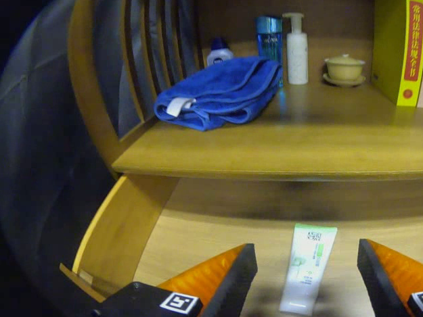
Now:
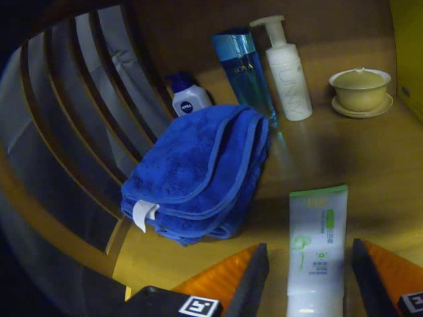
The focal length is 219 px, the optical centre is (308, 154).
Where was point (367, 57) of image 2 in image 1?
[354, 51]
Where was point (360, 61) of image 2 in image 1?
[348, 51]
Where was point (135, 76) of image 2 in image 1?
[191, 32]
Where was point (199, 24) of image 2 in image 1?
[248, 11]
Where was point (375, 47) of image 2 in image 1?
[358, 45]
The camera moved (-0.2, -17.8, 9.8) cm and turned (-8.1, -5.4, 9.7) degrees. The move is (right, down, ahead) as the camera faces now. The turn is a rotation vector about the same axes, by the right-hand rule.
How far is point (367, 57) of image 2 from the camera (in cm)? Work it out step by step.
Match in image 1: (354, 51)
Lens distortion: too large to triangulate
Depth ≈ 29.2 cm
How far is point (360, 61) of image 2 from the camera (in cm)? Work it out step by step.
Match in image 1: (348, 51)
Lens distortion: too large to triangulate
Depth ≈ 29.7 cm
